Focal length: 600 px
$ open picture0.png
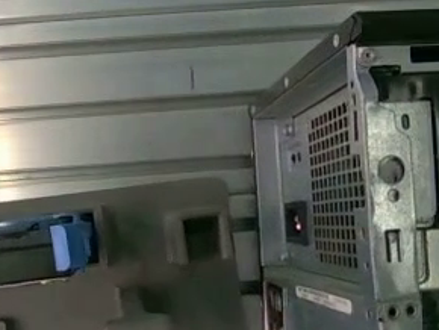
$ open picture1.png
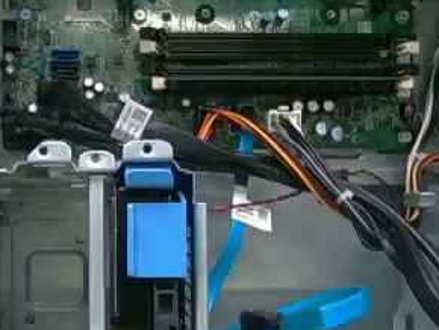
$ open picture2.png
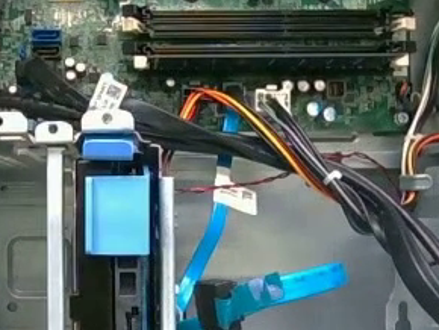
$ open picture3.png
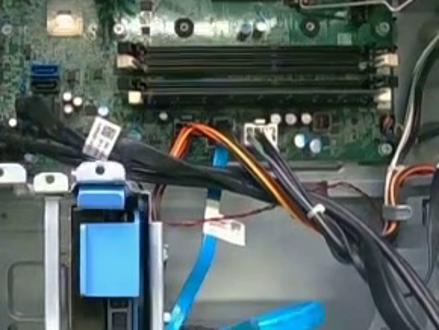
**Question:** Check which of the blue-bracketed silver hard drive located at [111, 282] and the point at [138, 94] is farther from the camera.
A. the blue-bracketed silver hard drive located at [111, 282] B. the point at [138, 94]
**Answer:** B

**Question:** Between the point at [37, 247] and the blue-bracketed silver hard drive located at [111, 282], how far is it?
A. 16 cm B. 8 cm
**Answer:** A

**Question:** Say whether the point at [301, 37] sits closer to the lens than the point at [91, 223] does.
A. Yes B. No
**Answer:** B

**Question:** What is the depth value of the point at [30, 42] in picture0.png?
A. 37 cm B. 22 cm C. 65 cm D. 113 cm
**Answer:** A

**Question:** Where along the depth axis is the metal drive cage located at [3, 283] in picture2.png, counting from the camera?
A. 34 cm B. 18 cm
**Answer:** A

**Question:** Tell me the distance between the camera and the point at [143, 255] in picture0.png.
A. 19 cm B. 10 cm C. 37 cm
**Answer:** C

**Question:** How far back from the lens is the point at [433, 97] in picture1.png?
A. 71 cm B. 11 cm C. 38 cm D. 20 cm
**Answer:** C

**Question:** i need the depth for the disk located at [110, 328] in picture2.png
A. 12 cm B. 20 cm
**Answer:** B

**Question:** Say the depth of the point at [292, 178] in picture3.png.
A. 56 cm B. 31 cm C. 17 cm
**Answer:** B

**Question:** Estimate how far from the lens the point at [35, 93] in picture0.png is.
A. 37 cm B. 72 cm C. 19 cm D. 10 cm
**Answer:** A

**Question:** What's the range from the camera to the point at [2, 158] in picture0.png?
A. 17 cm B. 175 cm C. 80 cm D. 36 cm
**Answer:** D

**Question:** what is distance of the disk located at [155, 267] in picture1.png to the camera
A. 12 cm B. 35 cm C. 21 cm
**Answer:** C

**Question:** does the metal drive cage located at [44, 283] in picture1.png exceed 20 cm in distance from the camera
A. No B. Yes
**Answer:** B

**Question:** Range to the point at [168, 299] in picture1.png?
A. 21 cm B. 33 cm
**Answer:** A

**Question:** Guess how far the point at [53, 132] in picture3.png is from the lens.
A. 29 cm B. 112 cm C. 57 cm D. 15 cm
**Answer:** A

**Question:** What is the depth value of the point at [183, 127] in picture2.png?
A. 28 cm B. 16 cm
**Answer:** A

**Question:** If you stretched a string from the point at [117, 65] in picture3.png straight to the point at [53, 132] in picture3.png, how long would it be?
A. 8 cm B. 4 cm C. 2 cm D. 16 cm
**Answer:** A

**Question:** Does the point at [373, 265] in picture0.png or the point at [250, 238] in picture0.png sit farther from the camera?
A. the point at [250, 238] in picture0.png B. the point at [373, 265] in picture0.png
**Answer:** A

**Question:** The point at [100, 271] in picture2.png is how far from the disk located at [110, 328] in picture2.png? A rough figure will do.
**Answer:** 2 cm

